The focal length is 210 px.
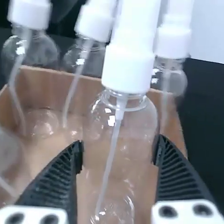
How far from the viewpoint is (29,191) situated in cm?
8.8

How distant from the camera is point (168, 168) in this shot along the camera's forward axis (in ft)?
0.325

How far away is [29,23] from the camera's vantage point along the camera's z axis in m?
0.137

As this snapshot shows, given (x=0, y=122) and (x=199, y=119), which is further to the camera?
(x=199, y=119)

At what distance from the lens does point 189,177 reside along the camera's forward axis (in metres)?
0.092

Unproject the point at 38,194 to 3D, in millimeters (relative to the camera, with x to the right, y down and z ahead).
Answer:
(-29, 33, 87)

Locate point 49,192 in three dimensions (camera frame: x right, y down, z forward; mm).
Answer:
(-26, 33, 89)

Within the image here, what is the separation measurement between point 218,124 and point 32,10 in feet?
0.815

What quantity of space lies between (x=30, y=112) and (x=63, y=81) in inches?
2.01

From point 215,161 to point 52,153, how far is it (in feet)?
0.565

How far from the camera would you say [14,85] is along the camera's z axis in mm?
172

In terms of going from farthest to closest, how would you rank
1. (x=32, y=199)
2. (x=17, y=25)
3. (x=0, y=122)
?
(x=0, y=122) → (x=17, y=25) → (x=32, y=199)

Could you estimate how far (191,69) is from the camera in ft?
1.185

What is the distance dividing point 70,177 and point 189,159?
165mm

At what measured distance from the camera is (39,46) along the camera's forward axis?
155 millimetres

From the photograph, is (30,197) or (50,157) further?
(50,157)

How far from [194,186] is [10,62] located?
143 millimetres

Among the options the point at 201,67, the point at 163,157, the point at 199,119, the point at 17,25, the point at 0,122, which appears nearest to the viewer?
the point at 163,157

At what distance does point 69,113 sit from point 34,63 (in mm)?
60

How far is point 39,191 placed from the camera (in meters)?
0.088

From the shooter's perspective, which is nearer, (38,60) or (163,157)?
(163,157)

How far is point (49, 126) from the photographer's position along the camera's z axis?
0.218m

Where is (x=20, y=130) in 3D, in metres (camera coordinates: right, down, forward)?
(-0.086, 0.018, 0.206)
